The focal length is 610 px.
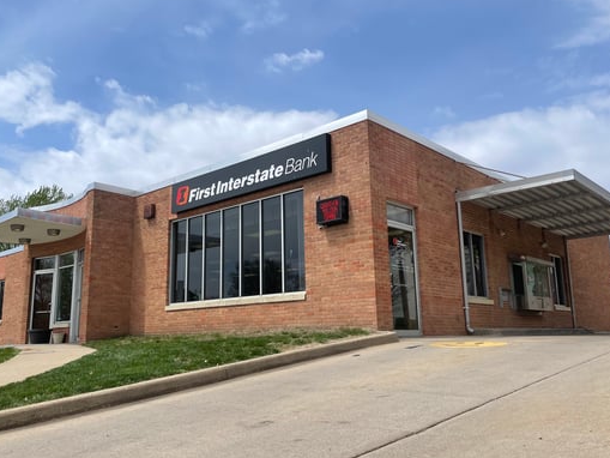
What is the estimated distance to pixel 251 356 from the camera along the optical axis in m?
9.79

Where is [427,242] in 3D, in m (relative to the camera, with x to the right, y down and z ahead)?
(2.88, 0.33, 14.36)

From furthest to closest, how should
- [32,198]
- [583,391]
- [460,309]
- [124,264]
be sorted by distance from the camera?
[32,198], [124,264], [460,309], [583,391]

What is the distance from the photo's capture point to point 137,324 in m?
18.6

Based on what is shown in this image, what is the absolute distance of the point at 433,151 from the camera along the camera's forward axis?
15418 mm

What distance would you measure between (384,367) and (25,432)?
189 inches

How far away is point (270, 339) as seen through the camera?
11.6 metres

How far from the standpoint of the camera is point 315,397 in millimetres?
7078

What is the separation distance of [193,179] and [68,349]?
5.80 meters

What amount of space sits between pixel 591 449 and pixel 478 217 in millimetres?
12777

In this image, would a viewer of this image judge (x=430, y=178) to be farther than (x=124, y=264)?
No

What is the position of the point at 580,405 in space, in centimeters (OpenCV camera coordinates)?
(260, 167, 577)

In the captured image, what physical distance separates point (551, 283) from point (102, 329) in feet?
48.0

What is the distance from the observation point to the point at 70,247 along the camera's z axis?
65.9 feet

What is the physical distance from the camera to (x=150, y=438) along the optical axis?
5.74 m

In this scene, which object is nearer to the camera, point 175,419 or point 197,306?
point 175,419

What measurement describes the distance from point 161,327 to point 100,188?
4827 mm

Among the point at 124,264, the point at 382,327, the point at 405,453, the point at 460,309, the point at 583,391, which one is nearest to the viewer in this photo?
the point at 405,453

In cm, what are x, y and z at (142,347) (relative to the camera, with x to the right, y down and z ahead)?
(-341, 247, 1253)

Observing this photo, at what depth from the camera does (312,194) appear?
14152 mm

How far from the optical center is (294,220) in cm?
1455

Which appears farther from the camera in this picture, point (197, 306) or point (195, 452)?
point (197, 306)

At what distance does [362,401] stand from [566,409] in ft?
6.79
